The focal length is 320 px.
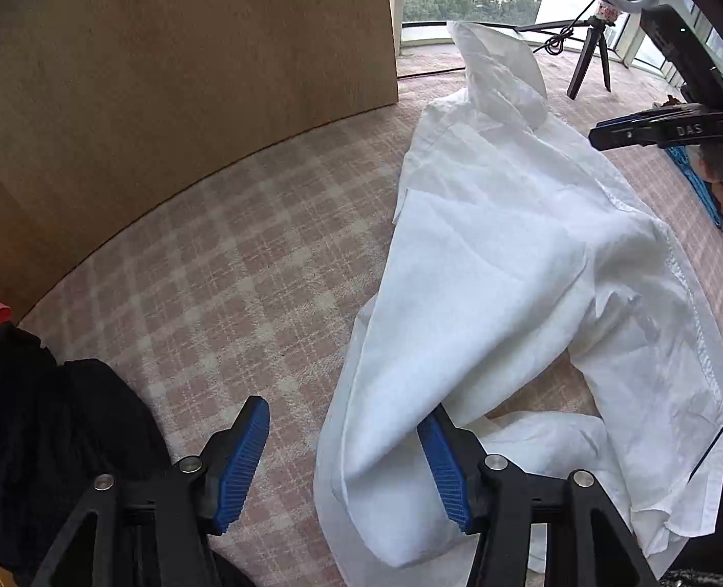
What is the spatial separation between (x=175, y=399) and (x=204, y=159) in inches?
7.89

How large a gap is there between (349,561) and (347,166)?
0.295 metres

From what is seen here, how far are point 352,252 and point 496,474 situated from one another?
18.1 centimetres

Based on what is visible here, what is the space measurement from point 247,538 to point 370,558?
83mm

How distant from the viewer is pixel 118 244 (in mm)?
234

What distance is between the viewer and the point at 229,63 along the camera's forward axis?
181 millimetres

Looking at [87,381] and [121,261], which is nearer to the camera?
[87,381]

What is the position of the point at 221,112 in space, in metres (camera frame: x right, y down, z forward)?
(-0.112, -0.152, 0.211)

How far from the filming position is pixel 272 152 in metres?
0.265

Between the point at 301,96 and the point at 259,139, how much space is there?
0.054 metres

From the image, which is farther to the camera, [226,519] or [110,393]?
[110,393]

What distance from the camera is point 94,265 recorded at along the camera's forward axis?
0.226 metres

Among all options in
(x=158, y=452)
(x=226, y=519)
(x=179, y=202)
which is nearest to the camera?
(x=226, y=519)

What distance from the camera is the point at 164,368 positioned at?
193 millimetres

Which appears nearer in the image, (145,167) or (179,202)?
(145,167)

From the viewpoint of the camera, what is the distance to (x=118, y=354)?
19.6 cm

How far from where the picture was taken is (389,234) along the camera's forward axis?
0.760 ft

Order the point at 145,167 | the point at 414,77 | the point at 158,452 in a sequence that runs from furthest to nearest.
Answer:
1. the point at 414,77
2. the point at 145,167
3. the point at 158,452

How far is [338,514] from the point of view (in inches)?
5.81

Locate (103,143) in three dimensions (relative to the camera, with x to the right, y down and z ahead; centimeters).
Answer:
(-20.0, -12.6, 16.5)

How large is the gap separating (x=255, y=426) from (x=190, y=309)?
147mm

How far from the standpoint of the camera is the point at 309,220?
236mm

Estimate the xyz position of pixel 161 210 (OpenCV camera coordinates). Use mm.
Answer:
(-185, -82, 245)
